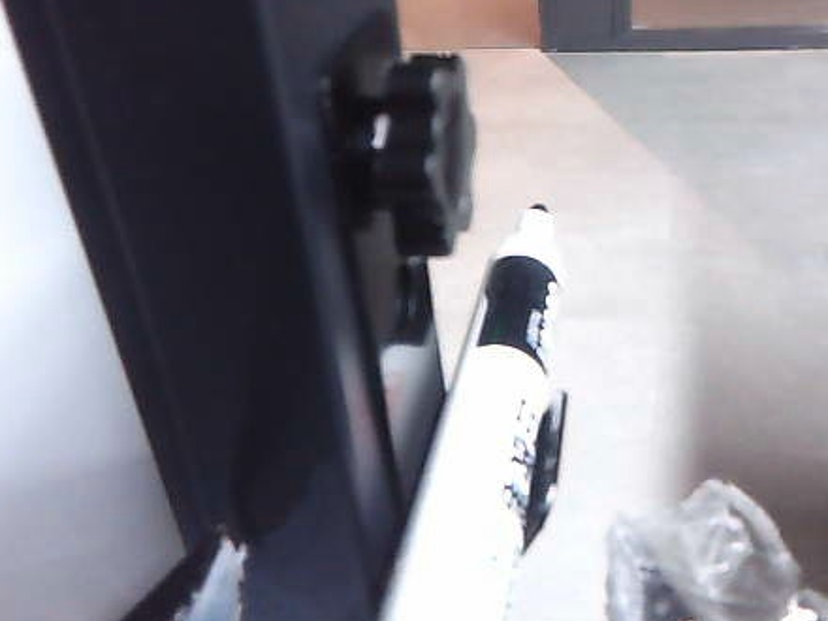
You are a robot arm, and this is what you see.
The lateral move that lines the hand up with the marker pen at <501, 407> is 0.3 in right.
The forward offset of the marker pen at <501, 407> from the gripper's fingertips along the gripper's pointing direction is 1.0 in.
